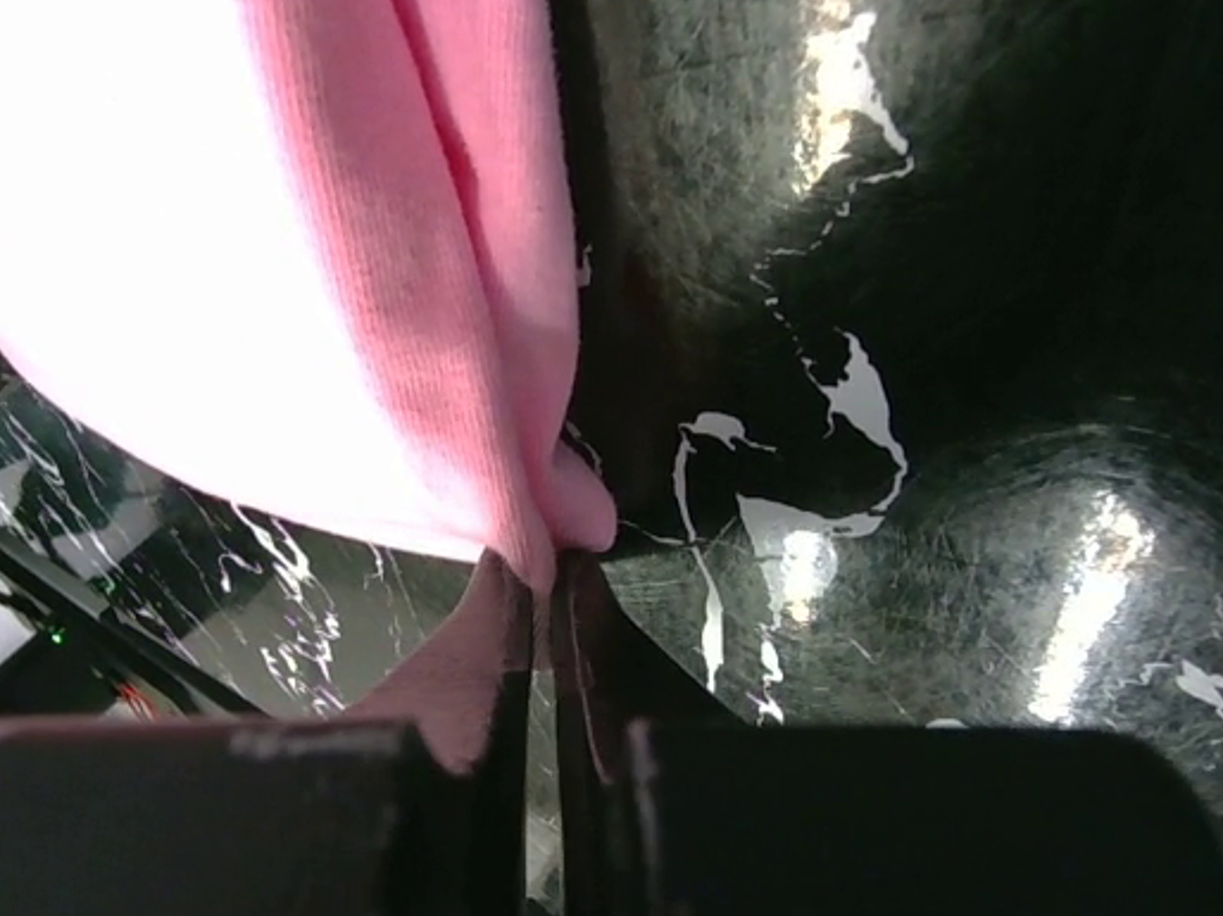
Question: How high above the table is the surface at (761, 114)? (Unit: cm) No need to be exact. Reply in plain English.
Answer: It's 0 cm up.

